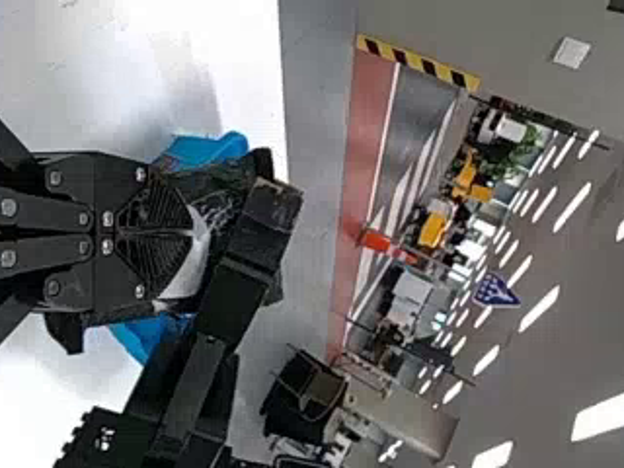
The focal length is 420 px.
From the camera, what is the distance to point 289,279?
3607 mm

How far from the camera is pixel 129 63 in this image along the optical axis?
1.310 feet

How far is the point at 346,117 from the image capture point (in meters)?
3.145

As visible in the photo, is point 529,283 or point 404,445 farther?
point 404,445

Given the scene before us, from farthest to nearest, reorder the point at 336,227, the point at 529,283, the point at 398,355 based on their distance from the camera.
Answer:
the point at 398,355
the point at 529,283
the point at 336,227

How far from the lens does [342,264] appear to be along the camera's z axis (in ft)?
16.426

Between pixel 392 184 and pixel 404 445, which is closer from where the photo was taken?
pixel 392 184

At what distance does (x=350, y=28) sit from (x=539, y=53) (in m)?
1.078

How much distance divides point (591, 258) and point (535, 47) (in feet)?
11.779

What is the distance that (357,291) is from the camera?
637.6cm

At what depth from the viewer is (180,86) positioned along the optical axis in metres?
0.465

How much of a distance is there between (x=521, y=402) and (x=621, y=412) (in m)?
1.617

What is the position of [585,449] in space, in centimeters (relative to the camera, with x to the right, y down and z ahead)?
(216.6, 170.8, 324.9)

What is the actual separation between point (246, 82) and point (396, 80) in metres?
3.442

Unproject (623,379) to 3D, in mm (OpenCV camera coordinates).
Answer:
(2496, 1169, 3288)

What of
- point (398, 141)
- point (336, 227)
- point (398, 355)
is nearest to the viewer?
point (336, 227)

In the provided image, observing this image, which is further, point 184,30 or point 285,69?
point 285,69

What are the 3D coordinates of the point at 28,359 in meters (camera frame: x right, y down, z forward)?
(-0.297, 0.132, 0.447)

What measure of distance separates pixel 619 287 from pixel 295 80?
3.715 metres

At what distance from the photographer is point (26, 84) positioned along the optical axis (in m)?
0.329

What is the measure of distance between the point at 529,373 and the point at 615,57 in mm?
3862

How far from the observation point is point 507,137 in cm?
904.4

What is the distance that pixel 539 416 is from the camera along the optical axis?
4.113 meters
